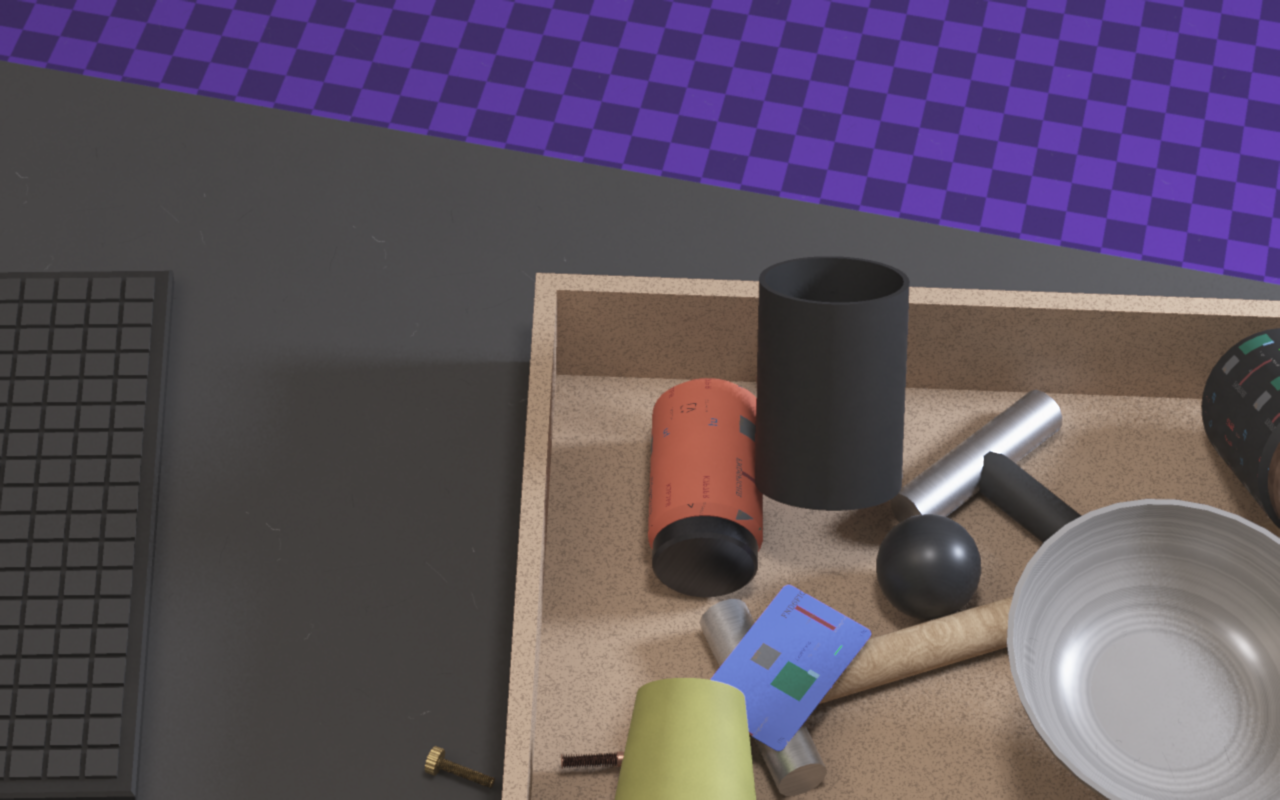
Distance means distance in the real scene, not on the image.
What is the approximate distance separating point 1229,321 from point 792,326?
27.6cm

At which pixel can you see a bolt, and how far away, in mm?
[459, 770], 1719 mm

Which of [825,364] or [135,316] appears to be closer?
[825,364]

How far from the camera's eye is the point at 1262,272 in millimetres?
2848

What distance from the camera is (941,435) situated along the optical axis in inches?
73.93

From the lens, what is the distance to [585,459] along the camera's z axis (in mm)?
1860

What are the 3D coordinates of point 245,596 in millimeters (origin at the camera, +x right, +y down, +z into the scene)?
(-211, 105, 1798)

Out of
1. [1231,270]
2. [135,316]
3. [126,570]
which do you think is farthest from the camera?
[1231,270]

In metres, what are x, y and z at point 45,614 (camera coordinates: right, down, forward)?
(-0.312, 0.113, 1.766)

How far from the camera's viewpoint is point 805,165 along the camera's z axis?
2.915 metres

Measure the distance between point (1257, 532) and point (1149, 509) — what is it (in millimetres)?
56

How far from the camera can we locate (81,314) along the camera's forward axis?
74.83 inches

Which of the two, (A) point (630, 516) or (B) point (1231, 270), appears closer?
(A) point (630, 516)

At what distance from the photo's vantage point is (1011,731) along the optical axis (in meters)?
1.751

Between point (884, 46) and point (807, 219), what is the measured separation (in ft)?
3.461

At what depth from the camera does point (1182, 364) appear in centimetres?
187.7

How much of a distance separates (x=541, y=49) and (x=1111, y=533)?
1383mm

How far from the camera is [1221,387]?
1819mm

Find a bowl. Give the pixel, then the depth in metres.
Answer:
[1154, 652], 1.711 metres
